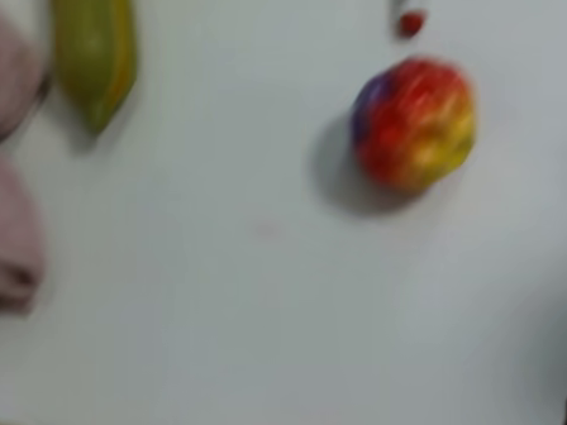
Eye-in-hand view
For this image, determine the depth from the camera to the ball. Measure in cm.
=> 39.4
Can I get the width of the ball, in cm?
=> 6.8
